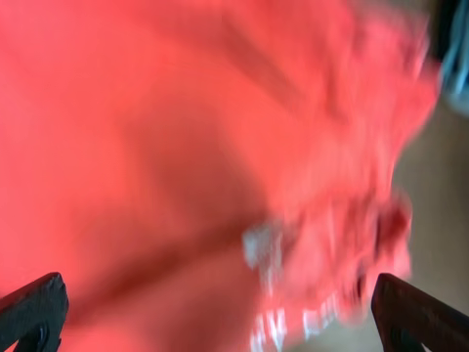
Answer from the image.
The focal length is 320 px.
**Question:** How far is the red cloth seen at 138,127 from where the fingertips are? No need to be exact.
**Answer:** 15 cm.

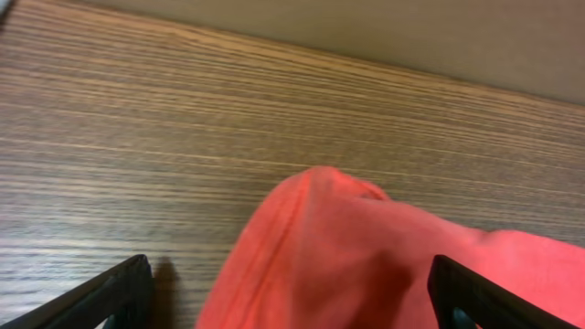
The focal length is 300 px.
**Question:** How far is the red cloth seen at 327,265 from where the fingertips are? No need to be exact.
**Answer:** 3 cm.

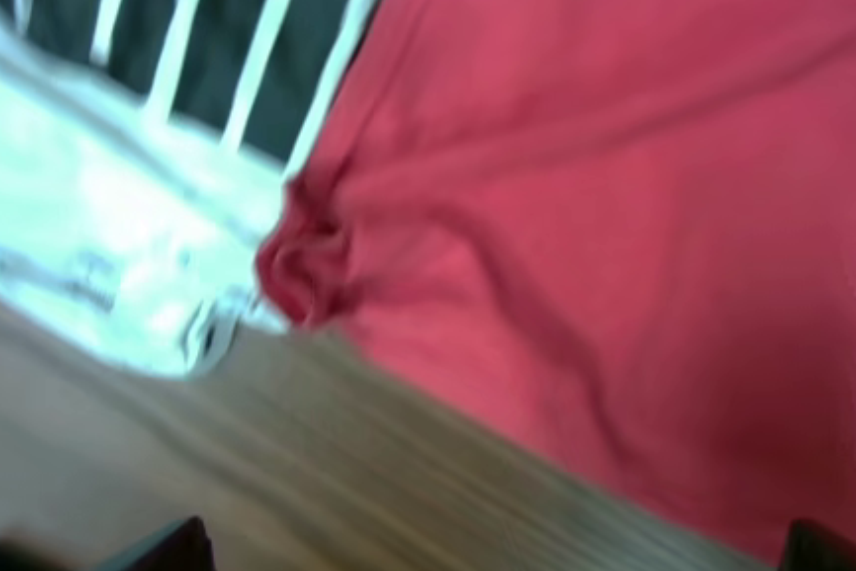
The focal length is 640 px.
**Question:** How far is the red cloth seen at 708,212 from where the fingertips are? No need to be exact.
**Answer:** 21 cm.

